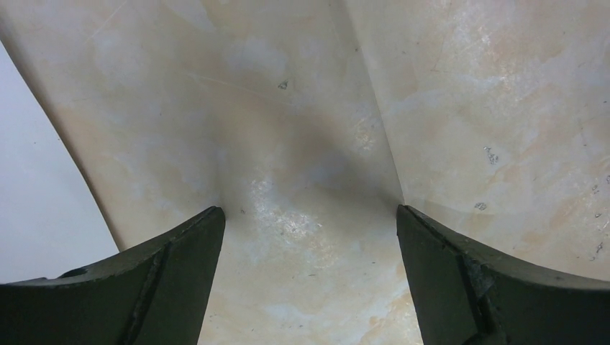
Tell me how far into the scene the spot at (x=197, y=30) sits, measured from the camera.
Roughly 12.4 cm.
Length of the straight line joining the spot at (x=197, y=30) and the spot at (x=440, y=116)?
Around 10.7 cm, point to point.
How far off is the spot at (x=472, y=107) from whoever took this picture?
The camera is 13.3 cm from the spot at (x=472, y=107).
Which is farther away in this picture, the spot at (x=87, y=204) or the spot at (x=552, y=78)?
The spot at (x=87, y=204).
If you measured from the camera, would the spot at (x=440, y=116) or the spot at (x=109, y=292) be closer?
The spot at (x=109, y=292) is nearer.
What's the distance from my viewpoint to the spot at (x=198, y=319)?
It's about 11.5 cm away.
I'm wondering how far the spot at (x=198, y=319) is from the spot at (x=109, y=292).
approx 5.9 cm
